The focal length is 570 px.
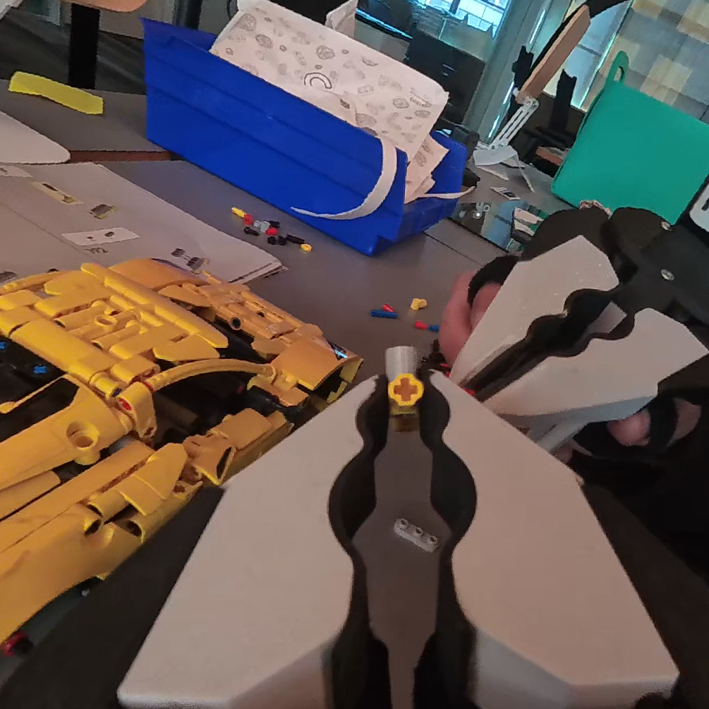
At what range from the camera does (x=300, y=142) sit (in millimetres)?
557

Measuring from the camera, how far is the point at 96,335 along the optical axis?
21.1 cm

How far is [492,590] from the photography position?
0.234ft

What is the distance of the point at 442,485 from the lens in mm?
106

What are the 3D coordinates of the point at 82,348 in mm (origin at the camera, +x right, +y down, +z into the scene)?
(-87, 1, 199)

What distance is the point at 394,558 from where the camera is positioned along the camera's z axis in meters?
0.248

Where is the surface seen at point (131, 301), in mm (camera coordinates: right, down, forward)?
(-83, -17, 235)

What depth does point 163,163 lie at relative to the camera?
0.592 metres

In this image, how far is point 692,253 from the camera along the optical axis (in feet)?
0.734

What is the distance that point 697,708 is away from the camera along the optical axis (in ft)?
0.178

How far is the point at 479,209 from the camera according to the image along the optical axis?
94.5 centimetres
